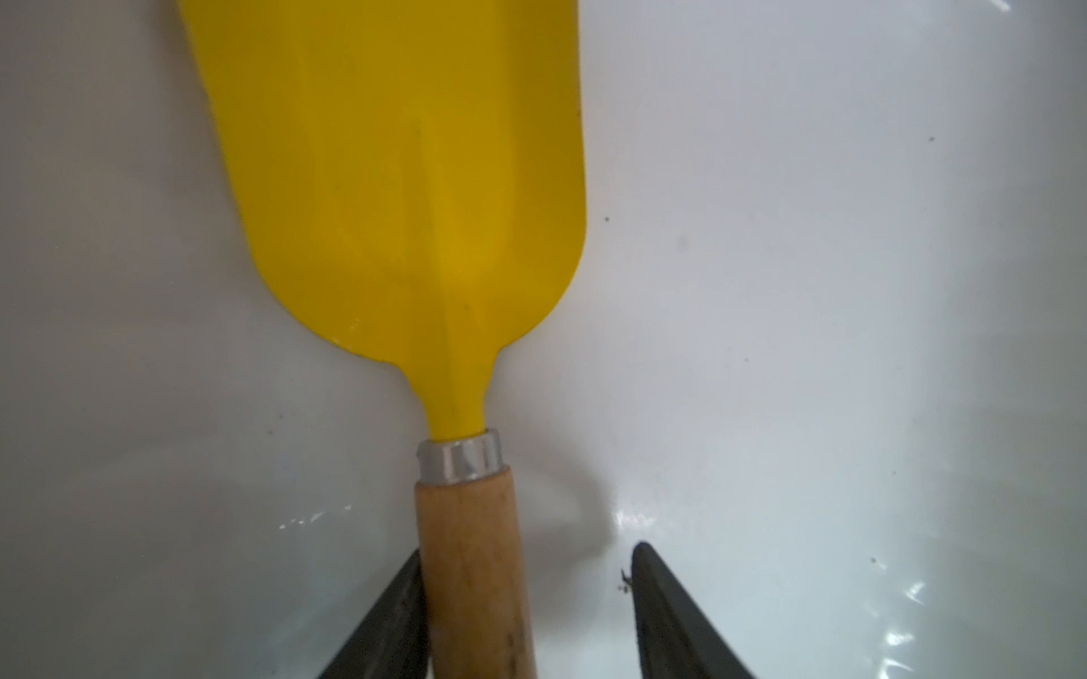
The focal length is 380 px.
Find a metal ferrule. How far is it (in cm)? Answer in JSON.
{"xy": [462, 460], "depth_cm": 7.5}
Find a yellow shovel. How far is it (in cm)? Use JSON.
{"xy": [398, 121], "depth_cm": 7.5}
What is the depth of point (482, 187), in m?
0.080
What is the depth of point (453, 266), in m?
0.078
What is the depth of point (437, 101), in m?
0.076
